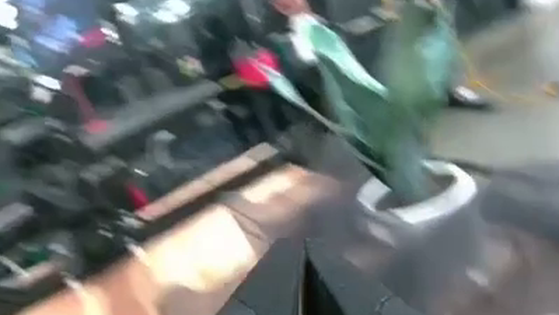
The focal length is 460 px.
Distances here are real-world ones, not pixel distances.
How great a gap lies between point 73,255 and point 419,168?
22.28 inches

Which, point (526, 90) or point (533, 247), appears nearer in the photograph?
point (533, 247)

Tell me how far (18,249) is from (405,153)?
47.1 centimetres

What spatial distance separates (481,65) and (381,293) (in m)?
4.288

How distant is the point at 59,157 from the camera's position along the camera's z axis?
55.6cm

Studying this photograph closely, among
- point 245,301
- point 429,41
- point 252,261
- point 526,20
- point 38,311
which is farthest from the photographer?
point 526,20

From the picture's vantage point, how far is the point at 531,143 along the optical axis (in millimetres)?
2430

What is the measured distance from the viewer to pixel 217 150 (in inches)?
121.81

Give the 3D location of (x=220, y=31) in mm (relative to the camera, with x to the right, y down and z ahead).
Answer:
(-415, -880, 3197)

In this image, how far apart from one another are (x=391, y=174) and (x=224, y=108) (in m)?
2.763

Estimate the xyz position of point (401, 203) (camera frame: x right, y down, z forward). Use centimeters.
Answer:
(10.9, 4.2, 41.5)

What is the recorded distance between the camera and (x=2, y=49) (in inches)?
125.03

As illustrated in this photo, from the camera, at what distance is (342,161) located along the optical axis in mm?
624

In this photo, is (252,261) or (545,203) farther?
(252,261)

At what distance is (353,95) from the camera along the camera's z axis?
0.378 metres

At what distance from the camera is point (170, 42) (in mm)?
3105

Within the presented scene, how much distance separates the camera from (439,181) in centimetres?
42.1

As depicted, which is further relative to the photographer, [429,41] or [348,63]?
[348,63]

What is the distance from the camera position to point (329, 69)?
15.31 inches

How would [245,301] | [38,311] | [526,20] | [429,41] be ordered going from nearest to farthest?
1. [245,301]
2. [429,41]
3. [38,311]
4. [526,20]

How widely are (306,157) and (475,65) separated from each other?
11.898ft

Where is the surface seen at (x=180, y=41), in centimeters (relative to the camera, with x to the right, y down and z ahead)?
(-68.9, -80.0, 313.2)

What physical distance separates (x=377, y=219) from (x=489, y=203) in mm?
90
